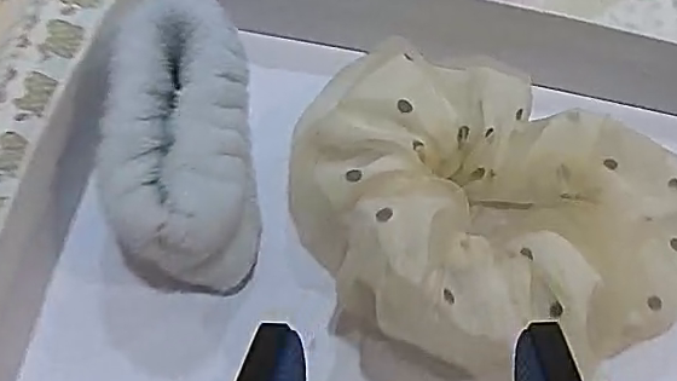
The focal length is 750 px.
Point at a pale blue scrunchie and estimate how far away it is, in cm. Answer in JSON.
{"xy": [184, 166], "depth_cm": 19.2}
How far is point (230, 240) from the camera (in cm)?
19.9
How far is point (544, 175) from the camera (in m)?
0.220
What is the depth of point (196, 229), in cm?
18.7
